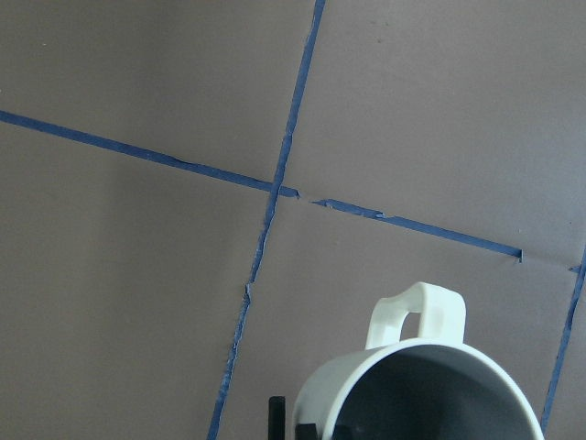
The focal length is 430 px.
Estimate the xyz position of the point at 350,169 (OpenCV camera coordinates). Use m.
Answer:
(0.062, -0.059, 0.468)

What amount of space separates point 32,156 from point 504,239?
1.702ft

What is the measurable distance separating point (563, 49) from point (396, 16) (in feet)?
0.699

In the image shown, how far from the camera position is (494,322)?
1.657 feet

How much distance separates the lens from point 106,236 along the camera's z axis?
1.405 feet

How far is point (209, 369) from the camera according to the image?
0.450 meters

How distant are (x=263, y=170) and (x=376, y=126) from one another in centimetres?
13.5

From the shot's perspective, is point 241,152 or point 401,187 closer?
point 241,152

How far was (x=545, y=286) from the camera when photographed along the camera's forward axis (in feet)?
1.689

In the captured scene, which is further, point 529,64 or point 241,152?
point 529,64

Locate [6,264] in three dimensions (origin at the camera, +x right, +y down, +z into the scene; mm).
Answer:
(-279, 41, 414)

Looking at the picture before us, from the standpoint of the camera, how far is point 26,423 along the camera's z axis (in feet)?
1.383

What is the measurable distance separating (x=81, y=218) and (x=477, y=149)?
43.7 centimetres

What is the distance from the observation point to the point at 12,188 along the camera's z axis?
412 millimetres

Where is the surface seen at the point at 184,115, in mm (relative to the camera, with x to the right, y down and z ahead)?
(-112, -110, 436)

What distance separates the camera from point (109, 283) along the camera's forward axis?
0.430 meters

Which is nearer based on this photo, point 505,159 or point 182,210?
point 182,210

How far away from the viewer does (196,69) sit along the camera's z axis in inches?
17.19

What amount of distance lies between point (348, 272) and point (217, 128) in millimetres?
209

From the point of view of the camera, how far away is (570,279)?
520 millimetres

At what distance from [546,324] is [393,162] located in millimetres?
277
